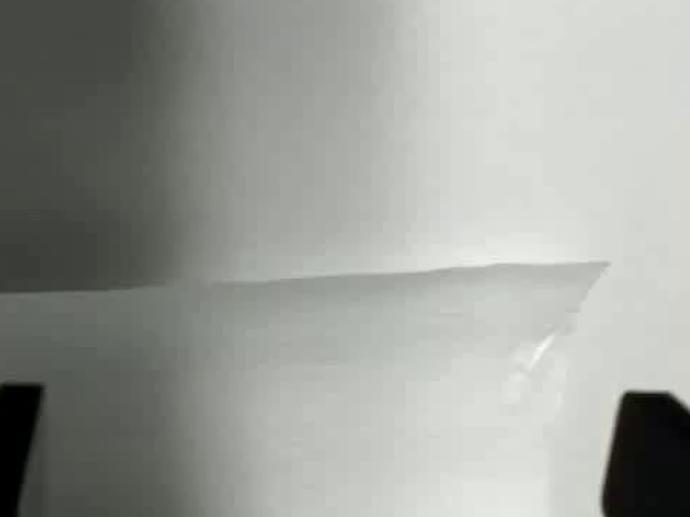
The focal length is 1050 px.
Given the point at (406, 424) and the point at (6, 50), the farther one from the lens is the point at (406, 424).
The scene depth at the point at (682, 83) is 41.7 cm.
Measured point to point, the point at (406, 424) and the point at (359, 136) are 11.4 cm apart.
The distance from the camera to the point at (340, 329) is 39.6 cm.
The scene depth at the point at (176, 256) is 36.9 cm.
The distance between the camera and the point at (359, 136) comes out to 38.1 cm.
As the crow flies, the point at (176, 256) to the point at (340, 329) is 6.9 cm.
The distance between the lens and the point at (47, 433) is 36.6 cm.
